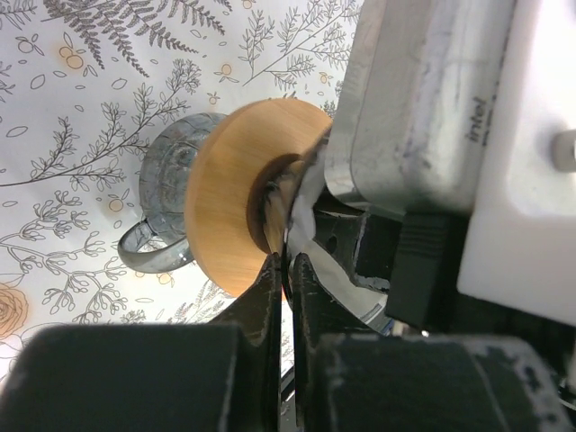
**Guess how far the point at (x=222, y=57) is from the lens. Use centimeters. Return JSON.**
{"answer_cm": 27.7}

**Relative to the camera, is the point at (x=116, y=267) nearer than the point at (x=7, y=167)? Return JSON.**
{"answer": false}

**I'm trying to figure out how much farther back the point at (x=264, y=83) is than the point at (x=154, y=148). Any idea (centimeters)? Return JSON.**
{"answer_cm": 5.2}

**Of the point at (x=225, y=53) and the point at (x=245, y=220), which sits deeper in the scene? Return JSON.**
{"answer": "point at (x=225, y=53)"}

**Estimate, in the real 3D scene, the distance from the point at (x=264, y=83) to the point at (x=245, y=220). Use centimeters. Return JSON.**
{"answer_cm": 17.0}

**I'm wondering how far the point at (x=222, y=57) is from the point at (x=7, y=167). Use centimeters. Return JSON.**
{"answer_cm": 16.5}

